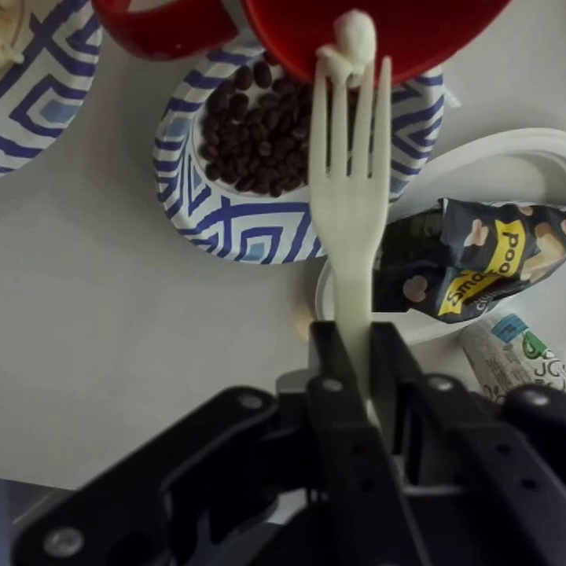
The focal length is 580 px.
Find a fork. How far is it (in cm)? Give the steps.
Pixel: (348, 203)
Opposite edges: (313, 226), (383, 228)
Span in the image = sqrt((383 - 313)^2 + (228 - 226)^2) = 70 px
Real span: about 2.0 cm
Depth = focal length * real span / span in the image = 580 * 2.0 / 70 = 16.6 cm
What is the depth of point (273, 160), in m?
0.31
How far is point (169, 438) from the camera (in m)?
0.11
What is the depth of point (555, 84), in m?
0.34
